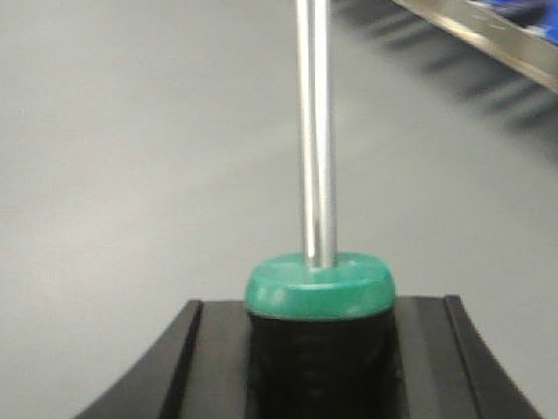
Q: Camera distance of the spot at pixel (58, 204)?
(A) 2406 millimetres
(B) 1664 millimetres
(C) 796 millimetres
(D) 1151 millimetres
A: (B)
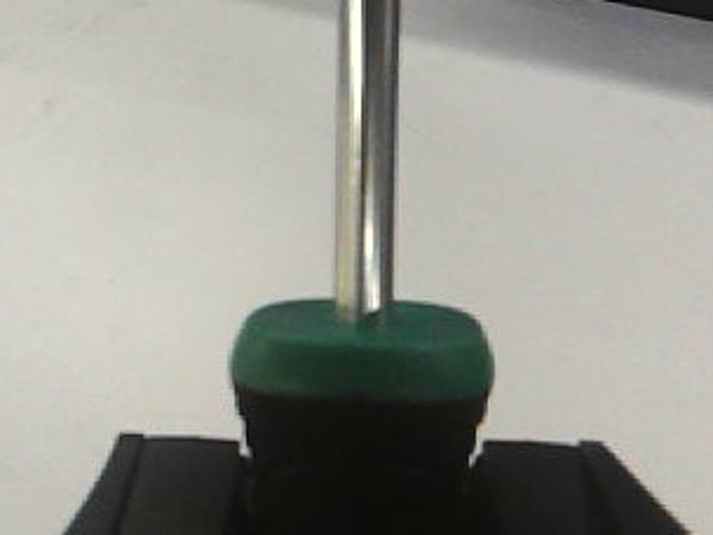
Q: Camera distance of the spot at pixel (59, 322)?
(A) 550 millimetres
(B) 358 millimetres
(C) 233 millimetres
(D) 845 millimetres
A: (A)
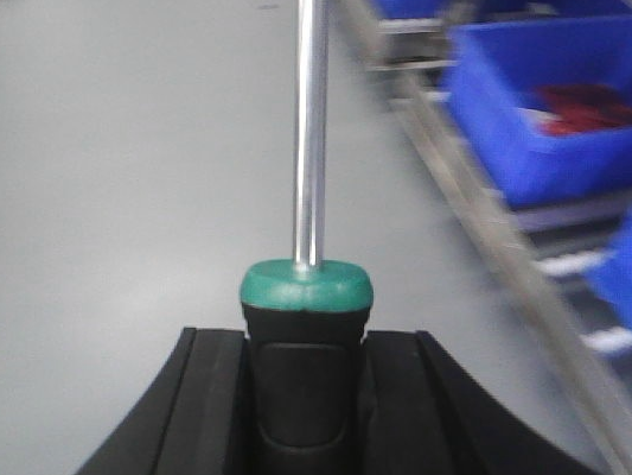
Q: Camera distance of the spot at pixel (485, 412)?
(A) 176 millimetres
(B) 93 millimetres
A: (B)
